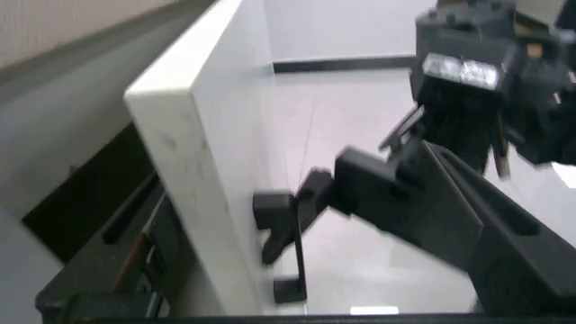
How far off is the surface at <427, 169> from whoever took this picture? 10.8 cm.
